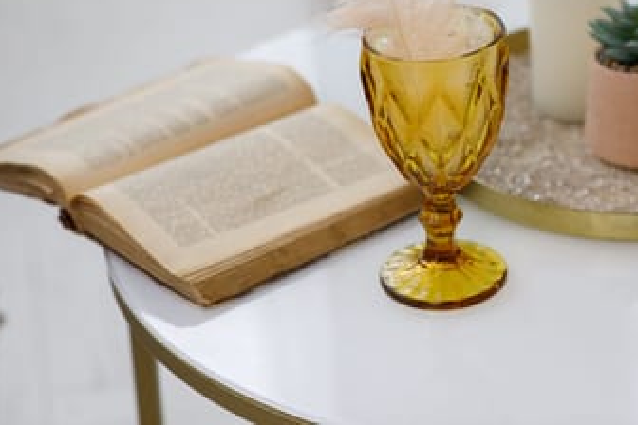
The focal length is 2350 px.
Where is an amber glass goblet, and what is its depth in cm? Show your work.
Position in the image: (439, 154)
Endpoints: (439, 306), (462, 6)
Apparent size = √((462 - 439)² + (306 - 6)²) = 301 px
Actual size ≈ 17.5 cm
Depth = focal length × actual size / apparent size = 2350 × 17.5 / 301 = 136.6 cm
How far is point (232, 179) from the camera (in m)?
1.49
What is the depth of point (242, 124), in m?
1.58
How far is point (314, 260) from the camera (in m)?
1.43
